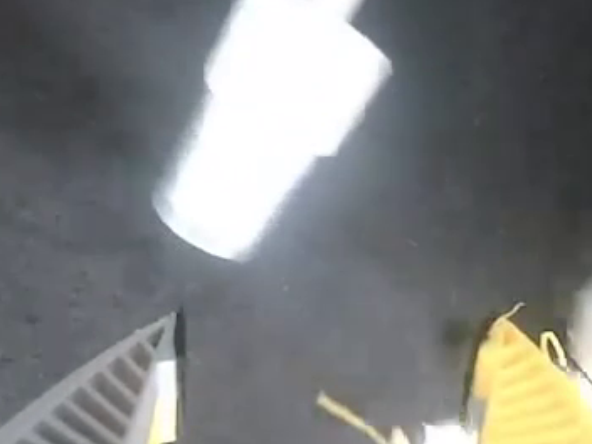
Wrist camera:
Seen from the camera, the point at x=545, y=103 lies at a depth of 16.3 cm.
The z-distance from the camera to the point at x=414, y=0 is 13.8 cm.
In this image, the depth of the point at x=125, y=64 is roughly 12.4 cm.
